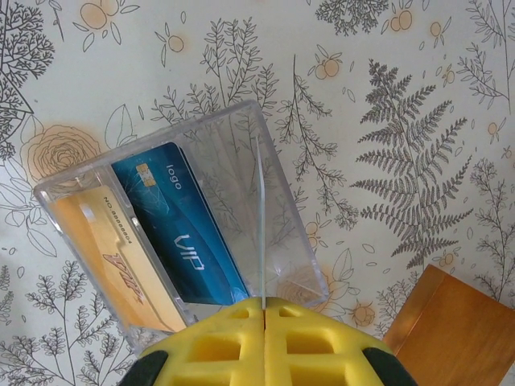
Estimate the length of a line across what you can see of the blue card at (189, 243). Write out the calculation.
Actual size ≈ 8.2 cm
Edges: (144, 152), (219, 304)
Size in the image = sqrt((219 - 144)^2 + (304 - 152)^2) = 169 px
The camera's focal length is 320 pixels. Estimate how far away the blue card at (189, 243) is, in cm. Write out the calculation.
Distance from the camera = focal length * actual size / size in the image = 320 * 8.2 / 169 = 15.5 cm
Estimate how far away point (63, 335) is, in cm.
19.1
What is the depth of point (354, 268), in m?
0.232
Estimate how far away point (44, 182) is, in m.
0.169
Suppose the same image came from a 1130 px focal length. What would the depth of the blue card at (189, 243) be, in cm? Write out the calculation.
Distance from the camera = focal length * actual size / size in the image = 1130 * 8.2 / 169 = 54.8 cm
